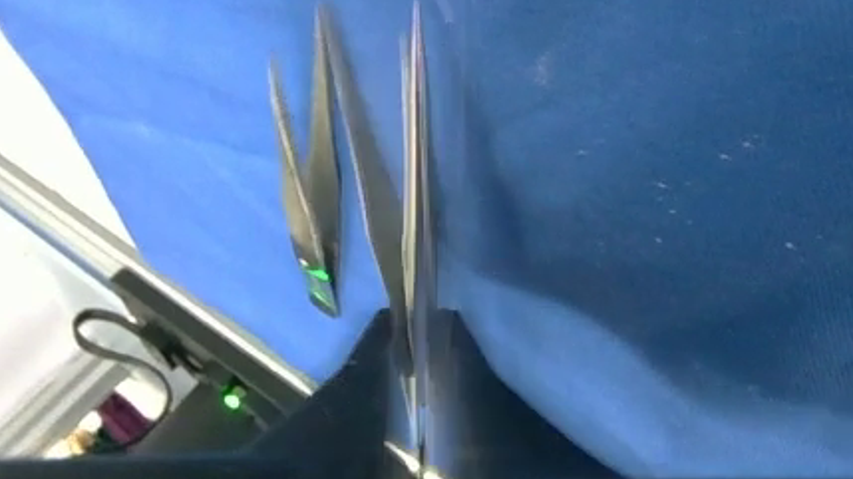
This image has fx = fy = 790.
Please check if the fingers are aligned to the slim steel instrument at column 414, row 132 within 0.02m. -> no
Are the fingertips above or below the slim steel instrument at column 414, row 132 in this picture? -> below
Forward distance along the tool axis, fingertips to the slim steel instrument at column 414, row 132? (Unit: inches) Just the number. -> 0.3
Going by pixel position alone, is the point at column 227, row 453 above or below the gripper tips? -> below
